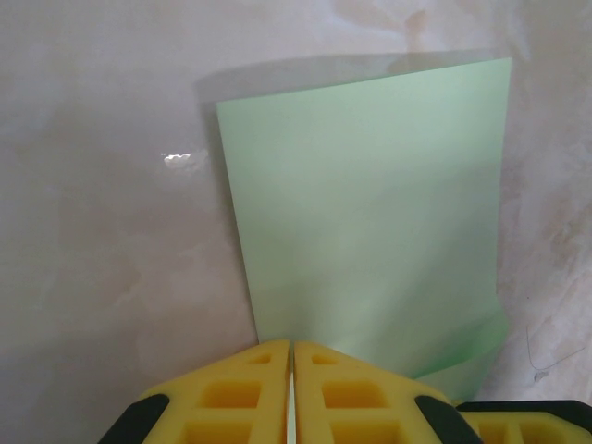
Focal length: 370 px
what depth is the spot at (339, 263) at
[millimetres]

I'd say 98 mm.

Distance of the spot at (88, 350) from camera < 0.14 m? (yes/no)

Yes

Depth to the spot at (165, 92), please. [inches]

Depth: 2.7 in.

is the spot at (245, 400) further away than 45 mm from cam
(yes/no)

Yes

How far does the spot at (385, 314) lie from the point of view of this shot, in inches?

4.4 in.

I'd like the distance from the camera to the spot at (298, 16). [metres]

0.078 m or so.

